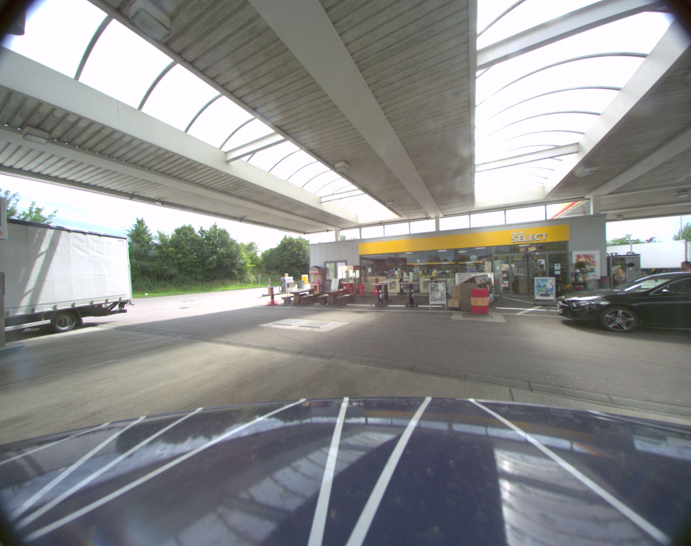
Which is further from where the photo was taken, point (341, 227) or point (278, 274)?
point (278, 274)

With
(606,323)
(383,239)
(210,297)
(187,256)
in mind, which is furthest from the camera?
(187,256)

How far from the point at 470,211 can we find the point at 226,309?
15.5 m

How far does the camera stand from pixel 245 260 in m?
35.8

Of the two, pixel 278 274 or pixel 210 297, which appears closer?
pixel 210 297

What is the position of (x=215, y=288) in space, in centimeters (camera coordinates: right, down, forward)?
(-1603, 192, 2996)

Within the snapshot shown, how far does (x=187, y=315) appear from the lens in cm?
1266

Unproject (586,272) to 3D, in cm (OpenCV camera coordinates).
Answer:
(1138, -1, 1146)

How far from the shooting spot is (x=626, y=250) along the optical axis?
29.4 m

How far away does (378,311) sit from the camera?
11.2 meters

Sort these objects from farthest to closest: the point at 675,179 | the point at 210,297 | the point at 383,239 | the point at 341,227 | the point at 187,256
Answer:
1. the point at 187,256
2. the point at 210,297
3. the point at 341,227
4. the point at 383,239
5. the point at 675,179

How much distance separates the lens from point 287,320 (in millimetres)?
9598

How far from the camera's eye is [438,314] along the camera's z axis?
378 inches

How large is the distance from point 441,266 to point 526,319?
14.7m

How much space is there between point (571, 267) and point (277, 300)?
57.0ft

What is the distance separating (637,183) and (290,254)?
122 feet

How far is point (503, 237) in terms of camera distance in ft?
43.5

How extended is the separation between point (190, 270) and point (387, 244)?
25188 mm

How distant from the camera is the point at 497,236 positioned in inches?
527

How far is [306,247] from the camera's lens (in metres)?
43.5

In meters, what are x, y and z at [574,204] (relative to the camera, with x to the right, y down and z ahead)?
(12.18, -3.64, 12.95)

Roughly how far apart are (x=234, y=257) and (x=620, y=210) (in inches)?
1479

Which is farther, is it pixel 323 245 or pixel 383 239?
pixel 323 245
